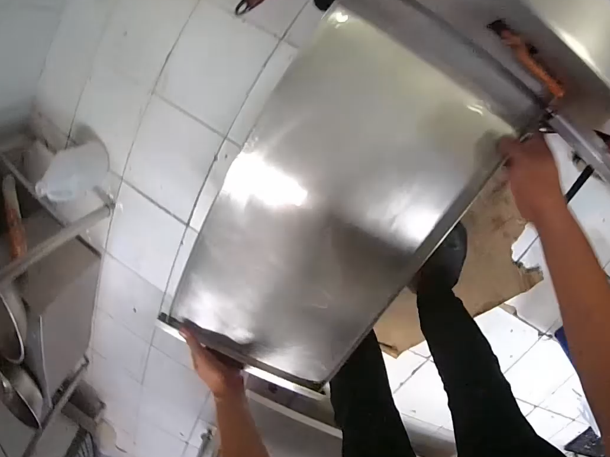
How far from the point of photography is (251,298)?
1.963 ft

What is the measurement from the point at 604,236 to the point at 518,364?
1.762ft

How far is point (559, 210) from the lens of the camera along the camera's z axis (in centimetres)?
33.2

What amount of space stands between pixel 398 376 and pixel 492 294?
1.421 ft

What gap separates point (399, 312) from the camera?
1.224 metres

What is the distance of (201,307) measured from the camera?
59.6 centimetres

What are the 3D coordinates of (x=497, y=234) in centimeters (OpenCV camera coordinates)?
(52.5, 1.5, 89.7)

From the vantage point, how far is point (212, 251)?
0.549 meters

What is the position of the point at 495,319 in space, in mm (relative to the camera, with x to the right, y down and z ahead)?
(589, 292, 1000)

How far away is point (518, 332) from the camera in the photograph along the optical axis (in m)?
0.989

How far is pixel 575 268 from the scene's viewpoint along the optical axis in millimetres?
307

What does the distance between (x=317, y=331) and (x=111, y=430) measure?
1.607 metres

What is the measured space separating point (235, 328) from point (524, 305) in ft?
2.845

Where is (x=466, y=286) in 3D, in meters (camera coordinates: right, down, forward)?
(0.442, 0.161, 0.923)

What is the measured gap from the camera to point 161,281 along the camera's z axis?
3.802 feet

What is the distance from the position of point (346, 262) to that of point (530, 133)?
34.3cm

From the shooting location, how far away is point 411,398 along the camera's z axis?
1.249 m
